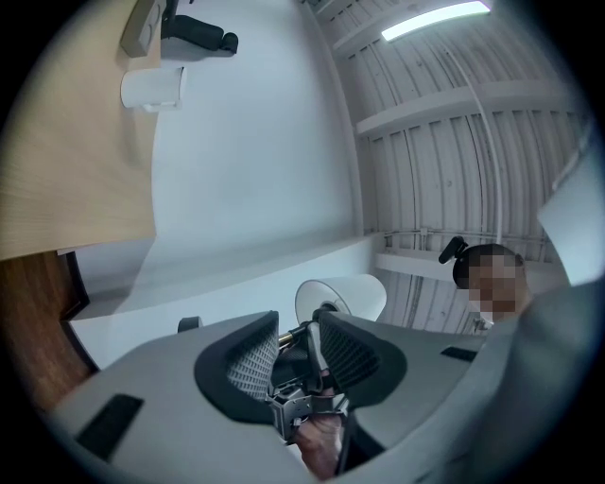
1. The spot at pixel x=300, y=230 and the spot at pixel x=235, y=226: which one is nearer to the camera?
The closer one is the spot at pixel x=235, y=226.
2. The spot at pixel x=174, y=309 and the spot at pixel x=283, y=115: which one is nearer to the camera?
The closer one is the spot at pixel x=174, y=309.
3. The spot at pixel x=215, y=132 and the spot at pixel x=279, y=131: which one is nearer to the camera?
The closer one is the spot at pixel x=215, y=132.
4. What's the z-distance of the spot at pixel x=425, y=264 from the camera?
About 120.9 cm.
5. In the actual world, the spot at pixel x=300, y=230 is how far from the spot at pixel x=425, y=264?
Approximately 136.5 cm.
6. how far between the spot at pixel x=283, y=115 and the spot at pixel x=174, y=309
About 170.8 cm, straight-line.
